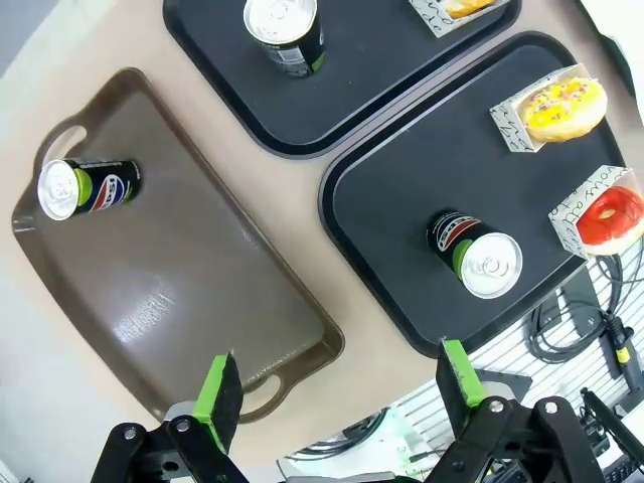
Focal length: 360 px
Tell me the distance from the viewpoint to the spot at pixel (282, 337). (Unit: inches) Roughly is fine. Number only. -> 16
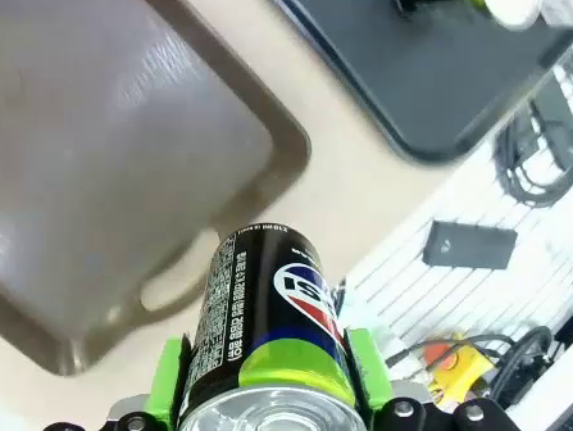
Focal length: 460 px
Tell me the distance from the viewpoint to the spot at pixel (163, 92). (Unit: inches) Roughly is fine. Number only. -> 12
